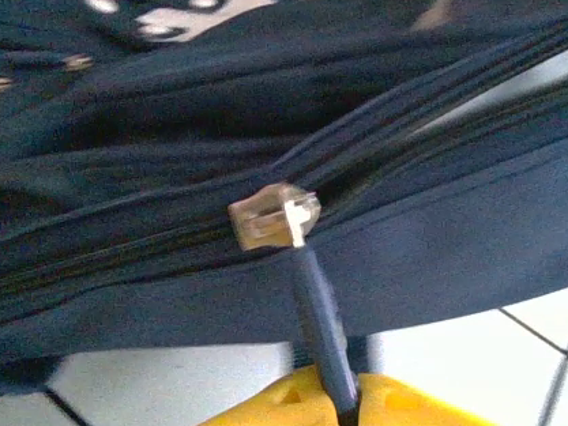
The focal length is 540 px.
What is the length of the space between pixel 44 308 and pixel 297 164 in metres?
0.065

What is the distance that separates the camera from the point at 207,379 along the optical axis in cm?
24.9

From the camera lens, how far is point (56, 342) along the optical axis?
0.126 meters

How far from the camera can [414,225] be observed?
0.096m

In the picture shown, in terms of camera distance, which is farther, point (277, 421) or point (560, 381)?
point (560, 381)

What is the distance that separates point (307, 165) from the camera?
90mm

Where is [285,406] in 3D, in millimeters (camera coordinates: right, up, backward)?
(0, -28, -79)

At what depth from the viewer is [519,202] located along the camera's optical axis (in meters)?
0.094

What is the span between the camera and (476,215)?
0.096 meters

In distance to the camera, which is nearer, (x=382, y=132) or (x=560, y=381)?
(x=382, y=132)

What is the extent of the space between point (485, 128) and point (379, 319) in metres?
0.049

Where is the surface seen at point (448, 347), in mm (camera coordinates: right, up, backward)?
(91, -74, -289)

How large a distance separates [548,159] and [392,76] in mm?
36

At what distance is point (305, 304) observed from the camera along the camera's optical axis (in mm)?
83

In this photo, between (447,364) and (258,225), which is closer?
(258,225)

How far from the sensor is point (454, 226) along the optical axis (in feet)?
0.319
